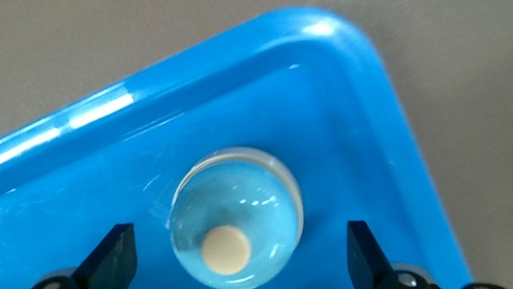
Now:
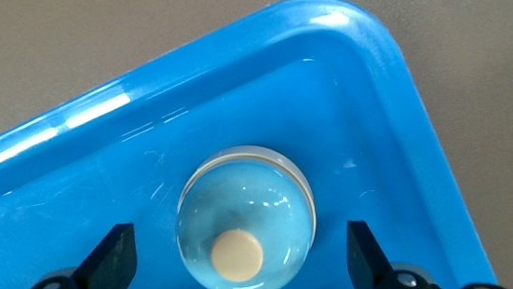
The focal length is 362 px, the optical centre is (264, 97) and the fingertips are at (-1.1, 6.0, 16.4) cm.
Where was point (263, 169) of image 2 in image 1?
[253, 169]
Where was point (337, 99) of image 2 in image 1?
[324, 103]
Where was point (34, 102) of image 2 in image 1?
[38, 104]
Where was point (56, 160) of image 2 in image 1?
[58, 159]
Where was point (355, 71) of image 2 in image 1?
[339, 77]
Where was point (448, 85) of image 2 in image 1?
[429, 91]
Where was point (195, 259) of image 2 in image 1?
[188, 254]
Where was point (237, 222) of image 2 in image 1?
[227, 219]
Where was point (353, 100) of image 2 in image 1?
[338, 104]
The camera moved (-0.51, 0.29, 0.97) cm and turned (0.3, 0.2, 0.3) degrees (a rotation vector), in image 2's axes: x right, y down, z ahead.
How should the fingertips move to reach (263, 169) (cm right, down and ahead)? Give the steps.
Same point in image 1: (253, 169)
Lens distortion: small
With the camera's turn undone = (253, 169) rotated by (-0.3, -0.2, -0.3) degrees = (252, 171)
Disparity in x = 252 - 263 = -11 px
Pixels from centre = 252 - 264 = -12 px
Depth = (focal length · move right - pixels from centre · move ahead) / disparity = (362 · (-0.51) - (-12) · 0.97) / (-11) = (-184.62 - (-11.64)) / (-11) = -172.98 / (-11) = 15.7 cm
Right of the camera = (x - centre x) · depth / focal length = (263 - 264) · 15.7 / 362 = 0.0 cm
Down from the camera = (y - centre y) · depth / focal length = (169 - 97) · 15.7 / 362 = 3.1 cm
Offset = (right, down, depth) - fingertips = (0.0, 3.1, 15.7) - (-1.1, 6.0, 16.4) = (1.1, -2.9, -0.7) cm
Between the fingers? no
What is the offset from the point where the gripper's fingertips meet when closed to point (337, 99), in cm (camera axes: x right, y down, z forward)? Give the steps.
Same point in image 1: (324, 103)
Lens distortion: small
With the camera's turn undone = (324, 103) rotated by (-0.3, -0.2, -0.3) degrees = (323, 105)
Disparity in x = 323 - 337 = -14 px
Pixels from centre = 323 - 264 = 59 px
Depth = (focal length · move right - pixels from centre · move ahead) / disparity = (362 · (-0.51) - 59 · 0.97) / (-14) = (-184.62 - 57.23) / (-14) = -241.85 / (-14) = 17.3 cm
Right of the camera = (x - centre x) · depth / focal length = (337 - 264) · 17.3 / 362 = 3.5 cm
Down from the camera = (y - centre y) · depth / focal length = (99 - 97) · 17.3 / 362 = 0.1 cm
Offset = (right, down, depth) - fingertips = (3.5, 0.1, 17.3) - (-1.1, 6.0, 16.4) = (4.6, -5.9, 0.9) cm
Between the fingers? no
